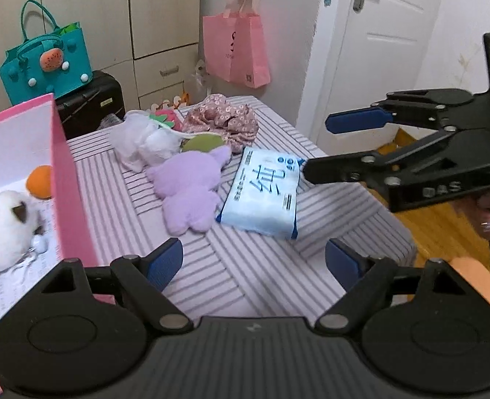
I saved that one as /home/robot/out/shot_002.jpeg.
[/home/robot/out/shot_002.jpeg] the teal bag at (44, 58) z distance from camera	54.5 centimetres
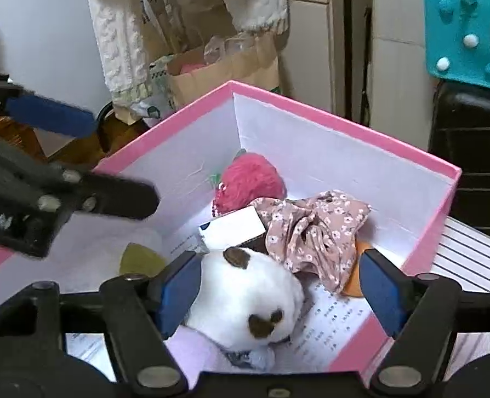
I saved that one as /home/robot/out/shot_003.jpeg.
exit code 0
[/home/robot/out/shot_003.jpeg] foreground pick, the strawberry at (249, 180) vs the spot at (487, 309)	The spot at (487, 309)
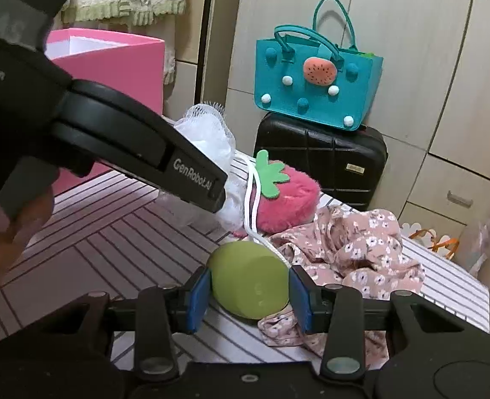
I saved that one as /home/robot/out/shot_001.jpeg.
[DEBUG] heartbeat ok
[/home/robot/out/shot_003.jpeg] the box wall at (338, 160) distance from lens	29.9 centimetres
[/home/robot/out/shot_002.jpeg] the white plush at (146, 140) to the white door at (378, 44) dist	101.8 centimetres
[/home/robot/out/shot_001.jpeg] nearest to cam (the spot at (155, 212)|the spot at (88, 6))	The spot at (155, 212)
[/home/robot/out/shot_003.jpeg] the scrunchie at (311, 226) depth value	26.2 centimetres
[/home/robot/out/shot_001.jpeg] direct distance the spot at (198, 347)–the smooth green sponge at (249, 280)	4.9 centimetres
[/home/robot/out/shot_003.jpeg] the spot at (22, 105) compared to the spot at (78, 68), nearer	The spot at (22, 105)
